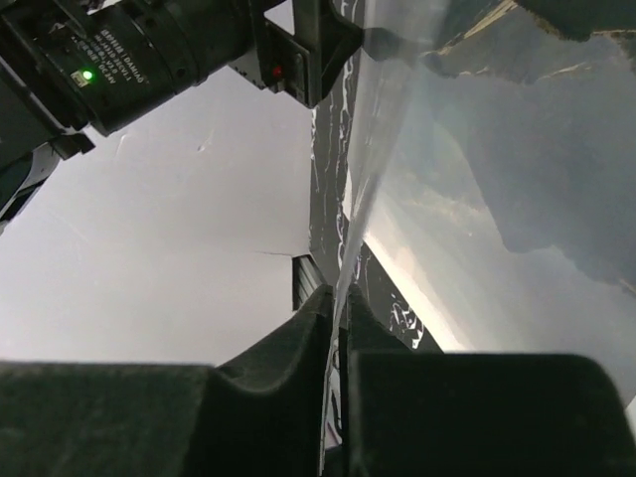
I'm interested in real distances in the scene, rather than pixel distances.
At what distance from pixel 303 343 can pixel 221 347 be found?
0.620m

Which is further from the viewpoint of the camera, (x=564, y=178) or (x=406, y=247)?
(x=406, y=247)

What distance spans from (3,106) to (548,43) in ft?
0.823

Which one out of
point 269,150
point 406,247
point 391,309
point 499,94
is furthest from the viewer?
point 269,150

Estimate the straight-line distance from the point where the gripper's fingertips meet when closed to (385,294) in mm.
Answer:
226

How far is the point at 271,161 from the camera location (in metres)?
0.552

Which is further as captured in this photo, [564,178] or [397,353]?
[564,178]

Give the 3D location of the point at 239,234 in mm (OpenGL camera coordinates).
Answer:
(-103, 6, -590)

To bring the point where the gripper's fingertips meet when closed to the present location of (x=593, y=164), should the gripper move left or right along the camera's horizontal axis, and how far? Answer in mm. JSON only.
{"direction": "right", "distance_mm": 101}

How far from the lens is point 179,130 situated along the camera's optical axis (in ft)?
1.662

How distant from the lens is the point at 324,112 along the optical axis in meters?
0.457

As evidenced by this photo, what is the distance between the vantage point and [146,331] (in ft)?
2.039

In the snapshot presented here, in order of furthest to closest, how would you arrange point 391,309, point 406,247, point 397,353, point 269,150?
point 269,150, point 391,309, point 406,247, point 397,353

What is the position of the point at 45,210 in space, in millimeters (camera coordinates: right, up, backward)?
(-305, 32, -510)

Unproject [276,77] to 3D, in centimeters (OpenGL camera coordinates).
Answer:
(-2.8, 11.1, -30.2)

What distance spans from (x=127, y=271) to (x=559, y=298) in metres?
0.524

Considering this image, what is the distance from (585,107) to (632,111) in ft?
0.063

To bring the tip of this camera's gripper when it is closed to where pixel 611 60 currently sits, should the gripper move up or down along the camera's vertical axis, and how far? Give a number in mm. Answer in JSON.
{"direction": "up", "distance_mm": 84}

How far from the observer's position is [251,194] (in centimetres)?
56.7

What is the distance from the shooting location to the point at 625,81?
0.463 feet

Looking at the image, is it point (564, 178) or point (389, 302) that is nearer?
point (564, 178)

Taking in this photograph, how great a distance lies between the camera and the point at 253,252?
0.611 metres

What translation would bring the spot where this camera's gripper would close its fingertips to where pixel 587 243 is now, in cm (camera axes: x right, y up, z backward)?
(10.3, 1.7, -1.4)

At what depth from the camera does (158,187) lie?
532mm

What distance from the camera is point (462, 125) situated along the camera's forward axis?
23.2 centimetres

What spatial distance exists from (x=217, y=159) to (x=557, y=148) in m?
0.427

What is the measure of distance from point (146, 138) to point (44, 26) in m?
0.281
